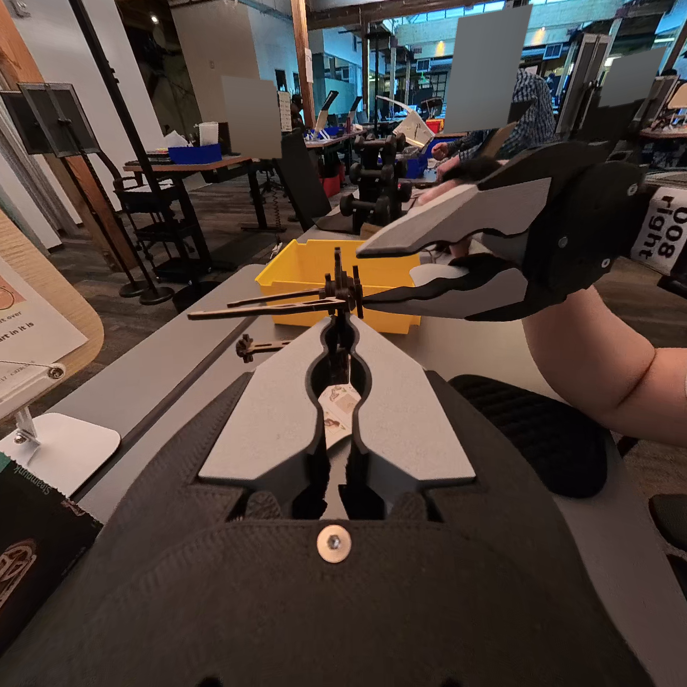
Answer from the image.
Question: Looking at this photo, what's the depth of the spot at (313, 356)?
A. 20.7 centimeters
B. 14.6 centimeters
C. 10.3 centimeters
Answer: C

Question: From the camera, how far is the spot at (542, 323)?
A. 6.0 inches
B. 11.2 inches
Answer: B

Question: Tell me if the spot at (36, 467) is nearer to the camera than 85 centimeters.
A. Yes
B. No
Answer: A

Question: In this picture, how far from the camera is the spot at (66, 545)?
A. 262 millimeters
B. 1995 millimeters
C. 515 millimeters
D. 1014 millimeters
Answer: A

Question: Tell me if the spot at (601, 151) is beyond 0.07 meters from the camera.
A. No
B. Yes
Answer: B

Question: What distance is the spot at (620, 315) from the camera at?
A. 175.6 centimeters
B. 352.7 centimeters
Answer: A

